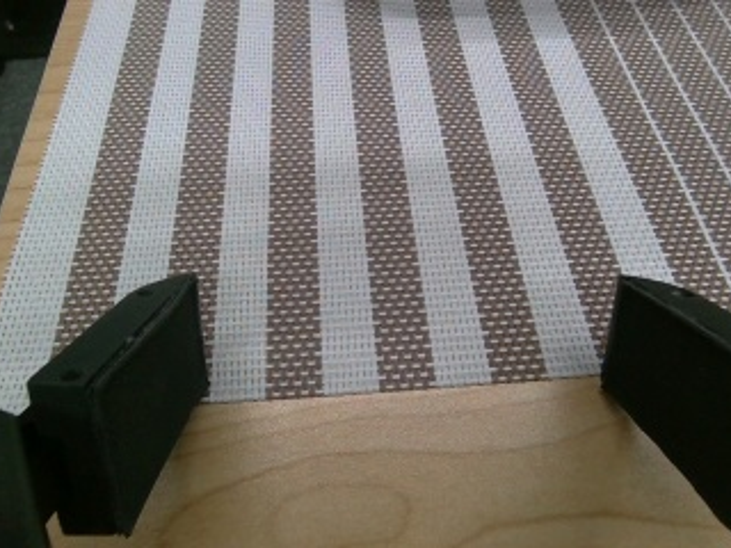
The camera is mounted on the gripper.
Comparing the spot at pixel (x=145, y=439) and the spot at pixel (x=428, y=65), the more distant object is the spot at pixel (x=428, y=65).
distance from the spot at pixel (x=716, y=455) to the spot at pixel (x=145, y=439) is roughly 3.1 inches
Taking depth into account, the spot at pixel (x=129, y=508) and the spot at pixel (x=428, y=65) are 5.1 inches apart.
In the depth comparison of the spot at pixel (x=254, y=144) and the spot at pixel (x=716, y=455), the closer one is the spot at pixel (x=716, y=455).
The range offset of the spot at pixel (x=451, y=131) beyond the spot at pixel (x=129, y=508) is 2.6 inches.
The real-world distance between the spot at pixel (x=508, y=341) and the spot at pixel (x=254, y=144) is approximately 3.1 inches.
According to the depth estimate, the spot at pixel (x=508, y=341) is 4.0 inches from the camera.
